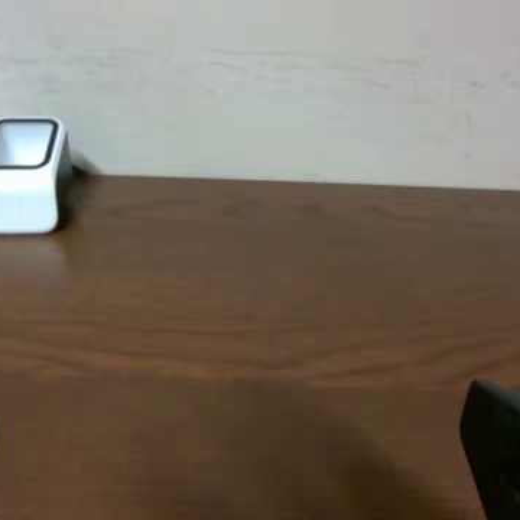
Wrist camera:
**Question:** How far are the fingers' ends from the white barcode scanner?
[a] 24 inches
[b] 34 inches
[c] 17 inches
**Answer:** c

